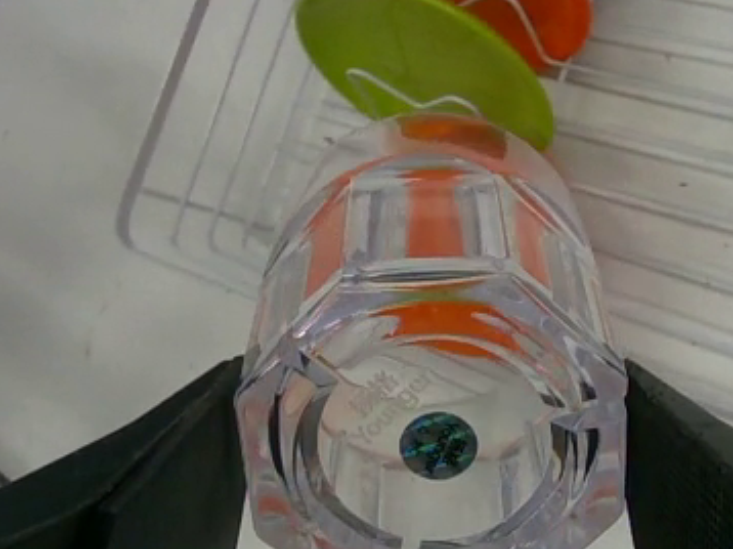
[request] is the camera less than 0.31 m away from the point at (267, 457)
[reply] Yes
[request] Nearer to camera: the point at (248, 541), or the point at (691, 7)?
[reply] point at (691, 7)
[request] Which is closest to the camera between the point at (23, 304) and the point at (441, 85)?
[reply] point at (441, 85)
[request] Compute the depth of the point at (729, 169) in camera coordinates. (in m) Number only.
[reply] 0.413
[request] If I'm looking through this camera, how far away is the point at (392, 285), in m? Number only.
[reply] 0.119
[request] how far is it the point at (392, 285) to the point at (441, 85)
(in m) Number only.
[reply] 0.314
